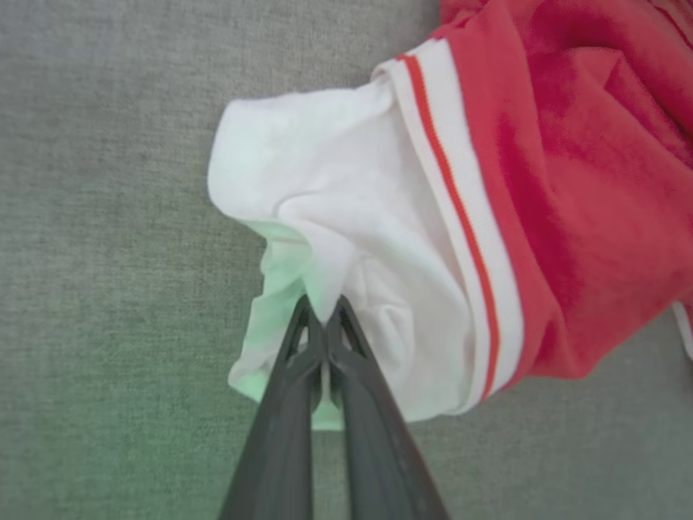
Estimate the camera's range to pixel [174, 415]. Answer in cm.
From the viewpoint of this photo, pixel [174, 415] is 10.0 centimetres away.
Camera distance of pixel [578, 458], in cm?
The depth of pixel [578, 458] is 14.4 centimetres.
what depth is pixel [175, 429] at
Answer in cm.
The camera sees pixel [175, 429] at a depth of 10.0 centimetres.
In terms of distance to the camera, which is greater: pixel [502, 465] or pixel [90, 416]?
Between pixel [502, 465] and pixel [90, 416], the object deeper in the scene is pixel [502, 465].
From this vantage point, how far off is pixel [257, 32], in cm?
From where the picture was taken, pixel [257, 32] is about 11.1 centimetres away.
